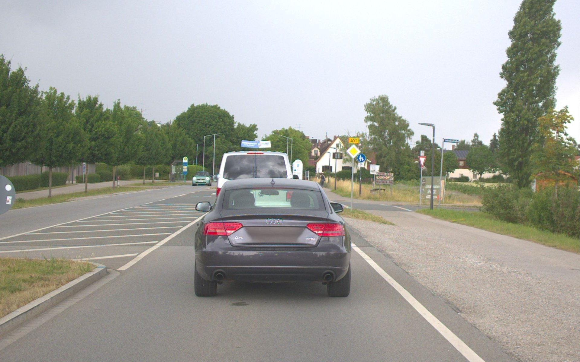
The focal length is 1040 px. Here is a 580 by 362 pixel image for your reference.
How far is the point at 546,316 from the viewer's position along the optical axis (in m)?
11.5

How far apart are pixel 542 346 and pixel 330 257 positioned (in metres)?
2.53

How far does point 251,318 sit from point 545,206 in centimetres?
3018

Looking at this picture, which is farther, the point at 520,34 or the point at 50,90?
the point at 520,34

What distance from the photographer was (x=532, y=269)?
59.9 feet

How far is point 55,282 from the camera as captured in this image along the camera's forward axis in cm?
1277

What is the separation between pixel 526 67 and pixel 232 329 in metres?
52.7

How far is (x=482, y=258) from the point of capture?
2034cm

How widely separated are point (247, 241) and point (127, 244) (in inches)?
394

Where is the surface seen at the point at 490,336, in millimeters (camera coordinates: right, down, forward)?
(1870, 1468, 9579)

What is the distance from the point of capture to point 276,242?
11163 millimetres

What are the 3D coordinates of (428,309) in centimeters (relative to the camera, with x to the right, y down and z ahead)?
(153, 143, 1129)

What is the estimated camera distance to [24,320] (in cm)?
973

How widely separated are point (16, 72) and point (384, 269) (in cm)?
3958

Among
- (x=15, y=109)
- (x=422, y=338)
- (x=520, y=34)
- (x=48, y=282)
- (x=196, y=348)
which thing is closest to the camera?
(x=196, y=348)

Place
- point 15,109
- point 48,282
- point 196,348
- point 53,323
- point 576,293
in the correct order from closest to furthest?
point 196,348
point 53,323
point 48,282
point 576,293
point 15,109

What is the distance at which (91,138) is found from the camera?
6467 centimetres

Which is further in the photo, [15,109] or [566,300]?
[15,109]

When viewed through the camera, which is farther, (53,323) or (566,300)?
(566,300)

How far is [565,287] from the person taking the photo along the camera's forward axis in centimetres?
1535

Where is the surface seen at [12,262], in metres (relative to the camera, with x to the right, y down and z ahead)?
(-4.06, 1.25, 15.23)

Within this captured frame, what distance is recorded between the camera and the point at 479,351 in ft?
28.4

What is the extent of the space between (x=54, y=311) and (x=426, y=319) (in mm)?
3889
